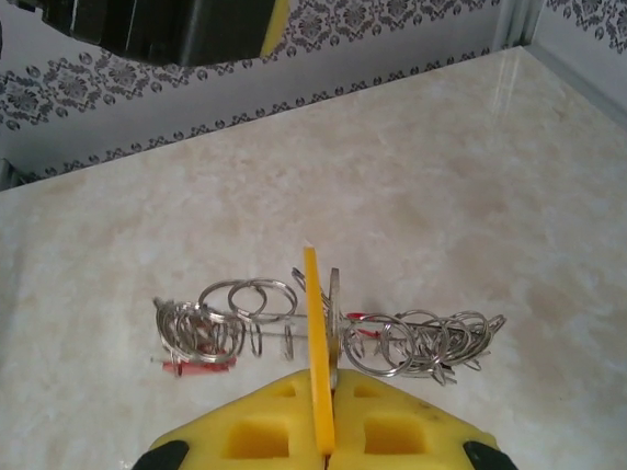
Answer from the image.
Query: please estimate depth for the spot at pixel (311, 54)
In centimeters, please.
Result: About 57.3 centimeters
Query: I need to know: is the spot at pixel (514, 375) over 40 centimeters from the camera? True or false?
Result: False
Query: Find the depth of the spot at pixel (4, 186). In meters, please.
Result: About 0.543 meters
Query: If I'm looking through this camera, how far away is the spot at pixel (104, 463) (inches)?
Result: About 12.5 inches
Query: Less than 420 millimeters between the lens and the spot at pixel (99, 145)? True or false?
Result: False
